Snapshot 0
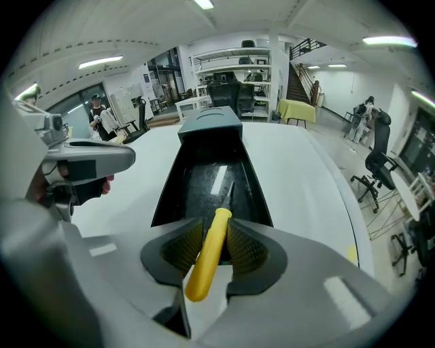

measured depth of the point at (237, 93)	4.3ft
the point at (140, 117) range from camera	5.2ft
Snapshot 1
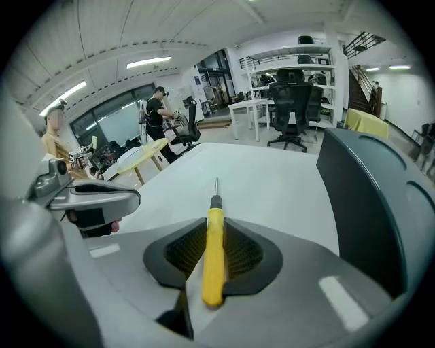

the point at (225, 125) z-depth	10.7ft
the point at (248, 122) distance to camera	8.4ft
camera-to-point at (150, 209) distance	0.6ft
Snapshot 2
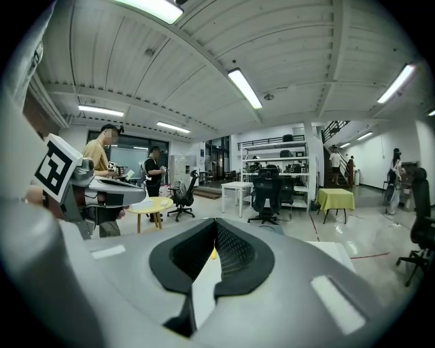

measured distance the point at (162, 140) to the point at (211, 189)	11.2ft
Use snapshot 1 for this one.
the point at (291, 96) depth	2.8ft
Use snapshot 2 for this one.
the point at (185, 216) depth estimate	7.6ft
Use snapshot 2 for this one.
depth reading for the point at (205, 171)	19.6ft
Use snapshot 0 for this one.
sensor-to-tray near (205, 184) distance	0.6ft
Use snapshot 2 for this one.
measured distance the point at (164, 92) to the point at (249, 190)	13.0ft
